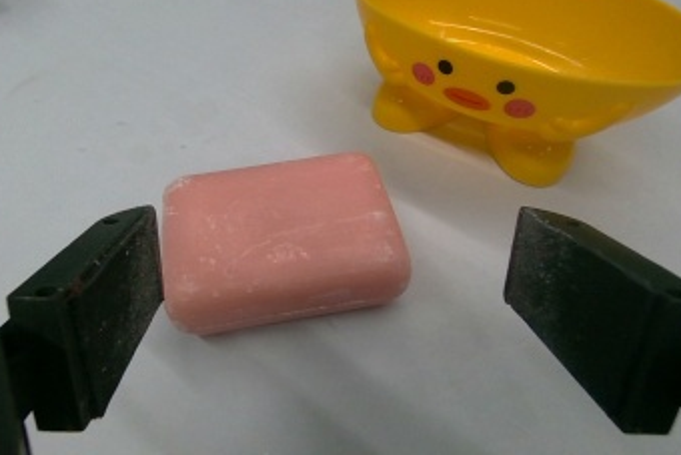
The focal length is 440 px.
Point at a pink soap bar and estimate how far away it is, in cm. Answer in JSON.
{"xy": [285, 239], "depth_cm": 13.5}
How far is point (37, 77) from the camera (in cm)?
23.7
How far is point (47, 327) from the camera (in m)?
0.063
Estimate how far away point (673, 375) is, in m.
0.064
